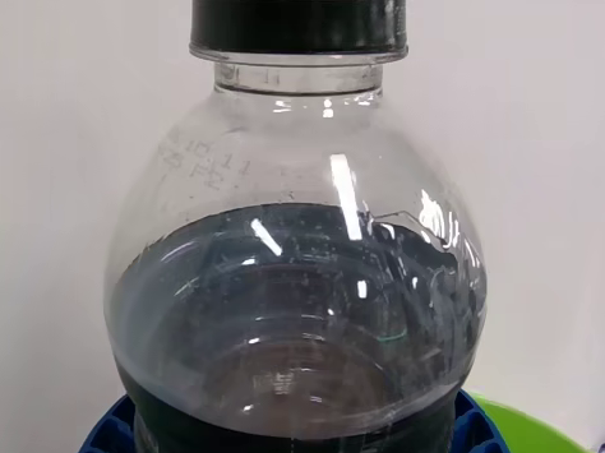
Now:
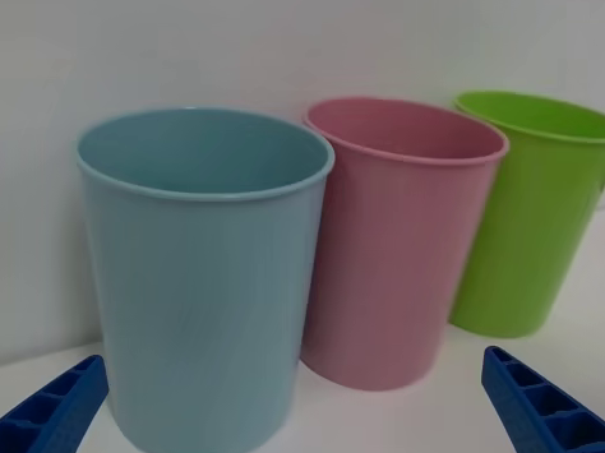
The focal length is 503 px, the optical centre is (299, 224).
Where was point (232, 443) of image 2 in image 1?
out of view
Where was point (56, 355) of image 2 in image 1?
out of view
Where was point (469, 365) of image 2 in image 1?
out of view
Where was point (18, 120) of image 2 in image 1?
out of view
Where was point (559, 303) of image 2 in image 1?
out of view
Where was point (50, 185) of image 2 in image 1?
out of view
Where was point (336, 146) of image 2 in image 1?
out of view
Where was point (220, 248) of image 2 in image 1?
out of view
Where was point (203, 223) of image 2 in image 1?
out of view
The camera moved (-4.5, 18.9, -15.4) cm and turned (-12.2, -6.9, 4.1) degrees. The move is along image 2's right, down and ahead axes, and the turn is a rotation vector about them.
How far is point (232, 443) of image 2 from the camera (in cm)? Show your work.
In image 1: out of view, so can't triangulate
Estimated depth: about 36.5 cm
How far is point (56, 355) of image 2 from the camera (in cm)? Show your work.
In image 1: out of view, so can't triangulate
Estimated depth: about 44.8 cm
